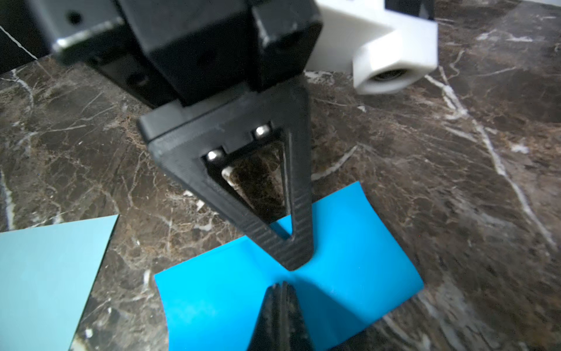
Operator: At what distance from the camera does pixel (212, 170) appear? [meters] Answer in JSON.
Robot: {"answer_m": 0.082}
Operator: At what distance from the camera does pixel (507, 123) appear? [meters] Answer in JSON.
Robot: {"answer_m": 0.140}
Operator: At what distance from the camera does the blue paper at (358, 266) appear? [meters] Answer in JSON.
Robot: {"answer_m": 0.096}
